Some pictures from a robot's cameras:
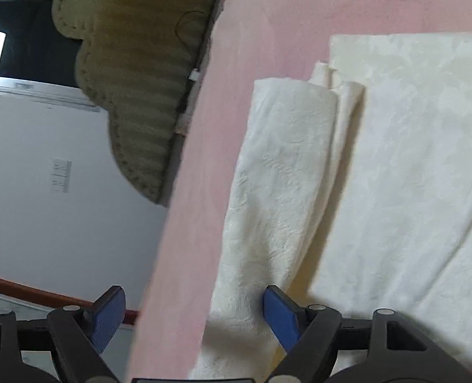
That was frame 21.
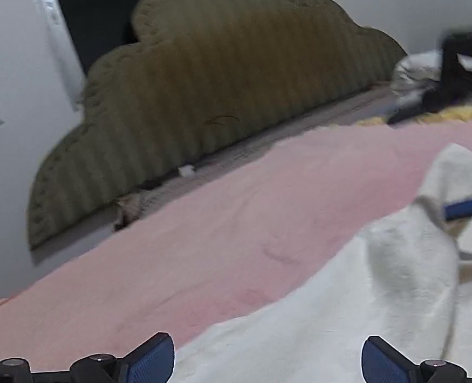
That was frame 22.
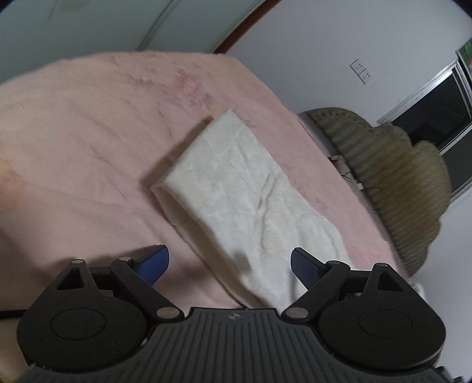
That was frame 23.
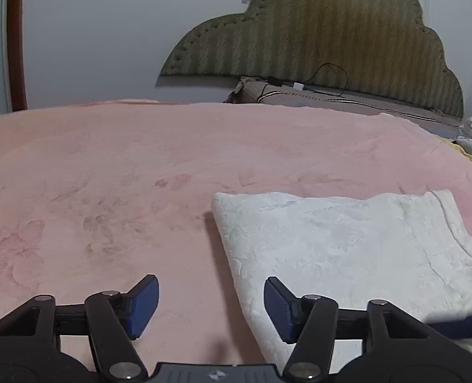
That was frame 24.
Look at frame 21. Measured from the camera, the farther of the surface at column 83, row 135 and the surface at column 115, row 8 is the surface at column 83, row 135.
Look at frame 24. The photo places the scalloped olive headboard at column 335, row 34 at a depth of 1.41 m.
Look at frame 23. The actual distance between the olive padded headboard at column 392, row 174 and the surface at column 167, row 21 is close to 1.78 m.
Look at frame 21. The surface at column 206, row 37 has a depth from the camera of 1.34 m.
